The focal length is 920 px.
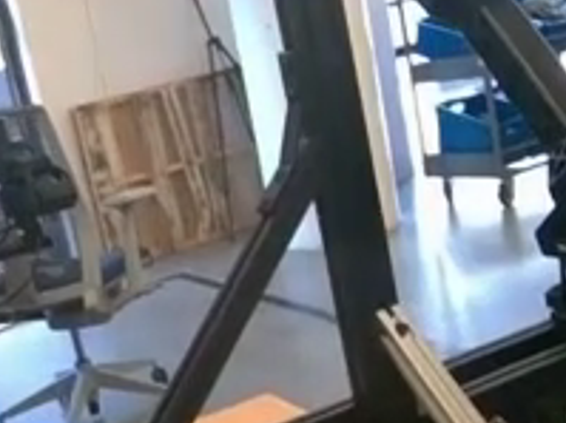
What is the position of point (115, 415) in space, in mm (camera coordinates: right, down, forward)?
(-586, 714, 3133)

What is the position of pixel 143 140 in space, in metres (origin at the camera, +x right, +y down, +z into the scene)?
(-0.693, -0.346, 4.519)

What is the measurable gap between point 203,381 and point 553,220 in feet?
1.134

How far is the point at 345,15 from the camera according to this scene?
2.095 ft

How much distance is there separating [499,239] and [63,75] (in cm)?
209.0

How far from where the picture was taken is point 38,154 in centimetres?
191.4

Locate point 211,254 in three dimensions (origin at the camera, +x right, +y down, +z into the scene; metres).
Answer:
(-0.367, 0.214, 4.608)

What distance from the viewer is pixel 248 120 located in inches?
185.66

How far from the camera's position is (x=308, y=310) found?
3811mm

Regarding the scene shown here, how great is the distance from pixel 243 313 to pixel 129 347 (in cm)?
315.0

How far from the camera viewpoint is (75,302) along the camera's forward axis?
2851 millimetres

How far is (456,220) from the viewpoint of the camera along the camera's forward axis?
14.760 ft

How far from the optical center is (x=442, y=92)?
15.867ft

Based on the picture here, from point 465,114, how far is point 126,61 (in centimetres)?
161.8

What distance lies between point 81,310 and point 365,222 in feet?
7.610

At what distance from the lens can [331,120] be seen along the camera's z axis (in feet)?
2.095

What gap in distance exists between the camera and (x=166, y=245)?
15.071 feet
